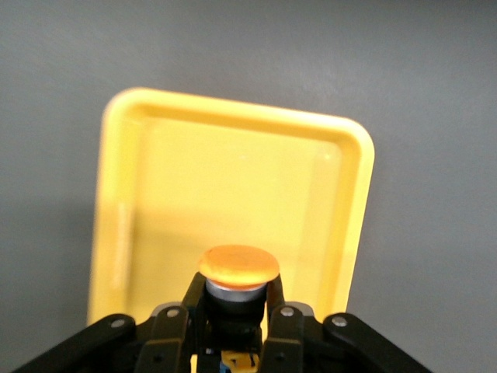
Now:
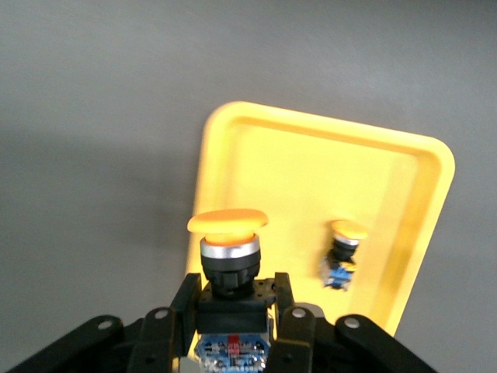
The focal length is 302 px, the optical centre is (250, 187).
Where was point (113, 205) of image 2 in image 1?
[9, 215]
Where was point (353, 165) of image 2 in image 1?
[271, 159]
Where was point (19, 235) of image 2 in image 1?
out of view
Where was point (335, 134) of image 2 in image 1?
[245, 123]
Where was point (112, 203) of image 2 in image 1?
[7, 212]
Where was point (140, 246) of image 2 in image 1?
[40, 263]
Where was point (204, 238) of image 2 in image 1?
moved
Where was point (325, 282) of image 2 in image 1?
hidden
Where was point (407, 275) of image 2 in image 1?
[341, 281]
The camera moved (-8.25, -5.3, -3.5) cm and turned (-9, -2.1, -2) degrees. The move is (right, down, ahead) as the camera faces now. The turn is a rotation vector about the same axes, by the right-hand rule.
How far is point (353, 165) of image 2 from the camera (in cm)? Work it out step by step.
In image 1: (271, 159)
Lens distortion: small
Corrected for the turn = (271, 159) rotated by (9, 2.1, 2) degrees = (285, 111)
Shift in x = 285 − 353 = -68 px
Pixels from centre = 285 − 250 = 35 px
Depth = (focal length × move right − pixels from centre × move ahead) / shift = (302 × (-8.25) − 35 × (-3.5)) / (-68) = (-2491.5 − (-122.5)) / (-68) = -2369 / (-68) = 34.8 cm
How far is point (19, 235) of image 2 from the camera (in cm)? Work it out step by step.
In image 1: out of view, so can't triangulate
Depth ≈ 38.3 cm
